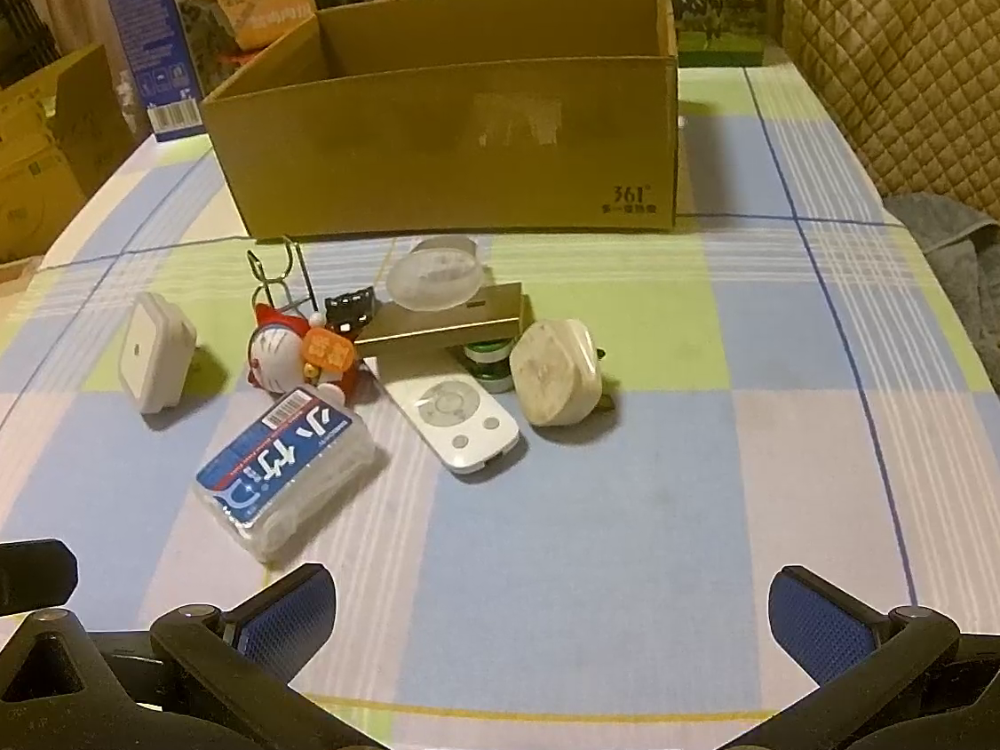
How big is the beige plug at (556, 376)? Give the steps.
Real size ≈ 5.2 cm
Endpoints: (551, 319), (561, 426)
Apparent size = √((561 − 551)² + (426 − 319)²) = 107 px
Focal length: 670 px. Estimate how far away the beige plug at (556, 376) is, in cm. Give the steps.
Depth = focal length × real size ÷ apparent size = 670 × 5.2 ÷ 107 = 32.6 cm
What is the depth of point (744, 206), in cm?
46.2
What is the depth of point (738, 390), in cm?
34.4
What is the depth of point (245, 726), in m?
0.062
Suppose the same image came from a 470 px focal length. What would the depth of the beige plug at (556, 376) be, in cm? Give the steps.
Depth = focal length × real size ÷ apparent size = 470 × 5.2 ÷ 107 = 22.8 cm
